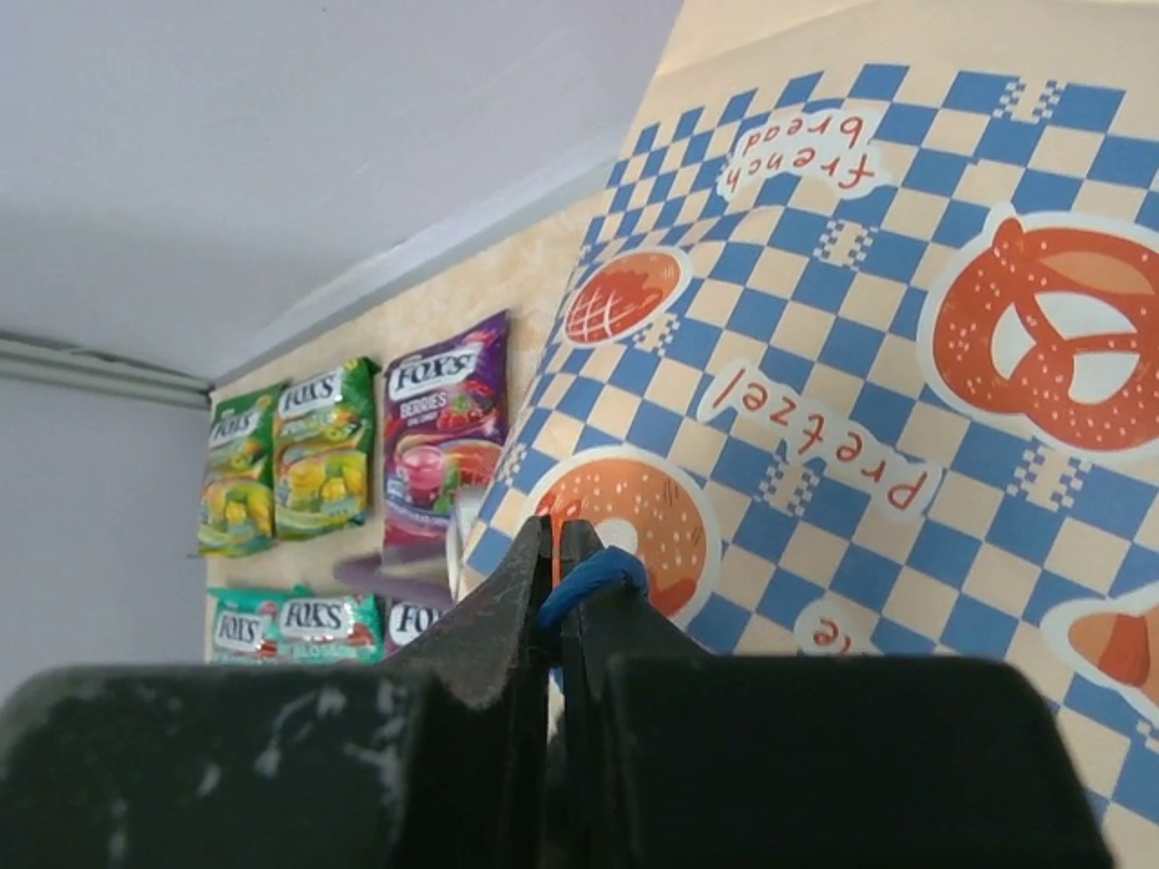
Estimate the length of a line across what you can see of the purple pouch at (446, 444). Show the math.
Physical size ≈ 14.5 cm
Endpoints: (446, 341), (446, 531)
Size in pixels = 531 − 341 = 190 px
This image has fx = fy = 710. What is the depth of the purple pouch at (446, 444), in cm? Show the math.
Depth = focal length × physical size / size in pixels = 710 × 14.5 / 190 = 54.2 cm
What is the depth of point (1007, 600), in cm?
13.0
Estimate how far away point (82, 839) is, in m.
0.029
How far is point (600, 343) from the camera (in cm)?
19.7
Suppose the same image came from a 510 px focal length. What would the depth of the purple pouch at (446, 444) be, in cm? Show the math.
Depth = focal length × physical size / size in pixels = 510 × 14.5 / 190 = 38.9 cm
